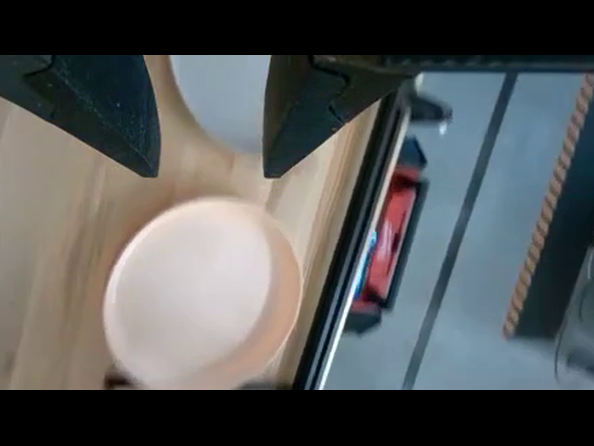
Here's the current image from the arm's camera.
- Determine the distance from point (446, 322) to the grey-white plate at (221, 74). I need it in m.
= 1.88
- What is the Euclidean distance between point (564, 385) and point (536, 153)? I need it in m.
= 1.46
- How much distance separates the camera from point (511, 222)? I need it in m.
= 2.12
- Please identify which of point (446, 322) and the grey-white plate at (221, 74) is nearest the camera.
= grey-white plate at (221, 74)
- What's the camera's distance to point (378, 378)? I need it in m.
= 1.84
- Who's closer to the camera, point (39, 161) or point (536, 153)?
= point (39, 161)
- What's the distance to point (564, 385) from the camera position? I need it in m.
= 2.70
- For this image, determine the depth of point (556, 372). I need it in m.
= 2.63
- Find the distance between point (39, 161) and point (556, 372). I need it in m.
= 2.98
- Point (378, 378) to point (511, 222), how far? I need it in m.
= 0.94
